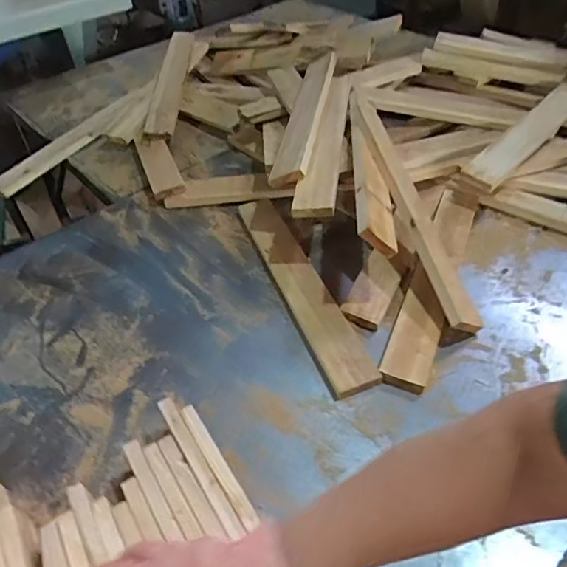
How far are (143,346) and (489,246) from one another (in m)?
0.692

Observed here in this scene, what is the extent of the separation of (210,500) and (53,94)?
5.306 feet

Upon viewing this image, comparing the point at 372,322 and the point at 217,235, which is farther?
the point at 217,235

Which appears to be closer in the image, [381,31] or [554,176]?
[554,176]

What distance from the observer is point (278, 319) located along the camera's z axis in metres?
0.868

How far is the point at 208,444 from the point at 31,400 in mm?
334

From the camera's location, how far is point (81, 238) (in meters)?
1.073

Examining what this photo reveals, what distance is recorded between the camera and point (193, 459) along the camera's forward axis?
1.991 feet

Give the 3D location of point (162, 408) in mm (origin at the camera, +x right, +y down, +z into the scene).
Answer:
(-161, 167, 666)

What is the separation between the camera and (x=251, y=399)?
756 mm

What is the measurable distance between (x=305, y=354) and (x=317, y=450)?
168 mm

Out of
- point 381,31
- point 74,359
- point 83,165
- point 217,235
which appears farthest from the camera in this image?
point 381,31

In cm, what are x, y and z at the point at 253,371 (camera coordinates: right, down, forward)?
(-4.8, 14.1, 79.8)

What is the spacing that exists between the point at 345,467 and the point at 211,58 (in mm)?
1488

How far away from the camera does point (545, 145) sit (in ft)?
3.843

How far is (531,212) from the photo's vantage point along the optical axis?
102.5cm

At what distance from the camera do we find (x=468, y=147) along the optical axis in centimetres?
112.8

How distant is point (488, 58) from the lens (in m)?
1.394

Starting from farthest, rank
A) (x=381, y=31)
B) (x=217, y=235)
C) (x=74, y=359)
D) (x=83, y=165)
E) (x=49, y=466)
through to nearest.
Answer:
(x=381, y=31)
(x=83, y=165)
(x=217, y=235)
(x=74, y=359)
(x=49, y=466)

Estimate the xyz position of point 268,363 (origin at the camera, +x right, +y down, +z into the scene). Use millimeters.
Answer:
(-24, 129, 807)

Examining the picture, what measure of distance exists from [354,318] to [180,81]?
1.152 metres

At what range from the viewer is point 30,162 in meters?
1.277
